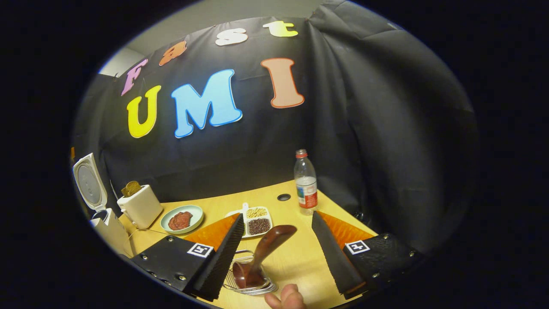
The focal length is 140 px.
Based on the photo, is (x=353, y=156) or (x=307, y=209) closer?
(x=307, y=209)

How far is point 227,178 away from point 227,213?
198 mm

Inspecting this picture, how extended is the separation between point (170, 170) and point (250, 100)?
1.840ft

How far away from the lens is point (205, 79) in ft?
1.651

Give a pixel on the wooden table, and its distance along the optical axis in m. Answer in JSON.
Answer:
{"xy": [296, 257], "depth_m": 0.236}

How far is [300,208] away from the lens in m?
0.407

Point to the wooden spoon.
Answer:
(262, 257)

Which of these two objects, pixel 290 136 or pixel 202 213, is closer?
pixel 202 213

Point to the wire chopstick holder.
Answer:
(267, 289)

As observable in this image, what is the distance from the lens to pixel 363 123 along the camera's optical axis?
47.7 centimetres

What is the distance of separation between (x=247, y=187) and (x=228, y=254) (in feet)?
1.853

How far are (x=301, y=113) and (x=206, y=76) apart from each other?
517 millimetres

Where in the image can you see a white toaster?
[140, 204]

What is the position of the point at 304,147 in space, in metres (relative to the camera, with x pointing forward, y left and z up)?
(0.631, -0.134, 0.051)

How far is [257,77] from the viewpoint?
1.725 feet

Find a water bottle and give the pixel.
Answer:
(306,183)

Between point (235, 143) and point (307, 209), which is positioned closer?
point (307, 209)

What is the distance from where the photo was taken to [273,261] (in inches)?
9.18

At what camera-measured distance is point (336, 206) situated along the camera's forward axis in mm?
404

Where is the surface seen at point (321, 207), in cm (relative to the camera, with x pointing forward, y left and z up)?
(42.2, -15.5, -19.0)

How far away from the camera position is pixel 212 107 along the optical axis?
1.737 ft

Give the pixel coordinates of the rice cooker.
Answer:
(101, 210)

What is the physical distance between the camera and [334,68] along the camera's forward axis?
1.645 ft
